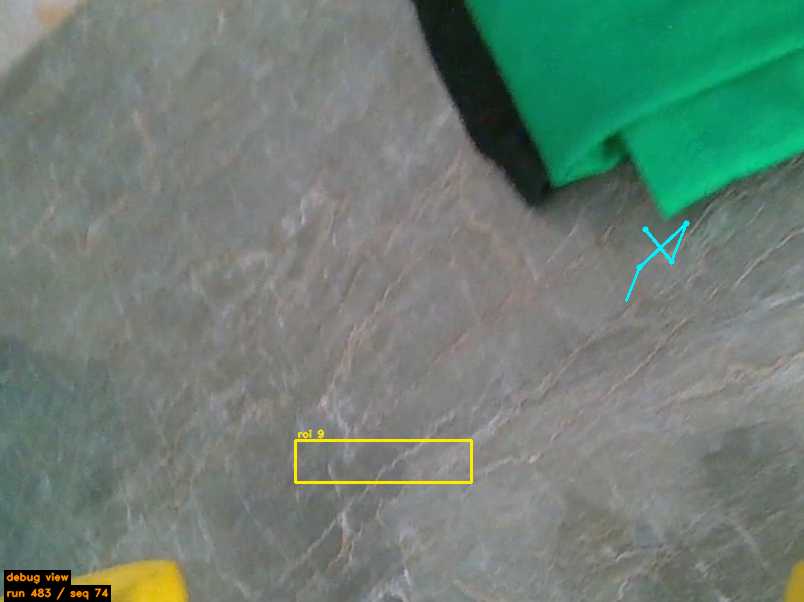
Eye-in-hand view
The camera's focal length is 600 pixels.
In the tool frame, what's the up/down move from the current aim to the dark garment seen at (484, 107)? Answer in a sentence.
In the gripper's frame, the dark garment seen at (484, 107) sits relative to its pointing line, up or down, at 6.2 centimeters up.
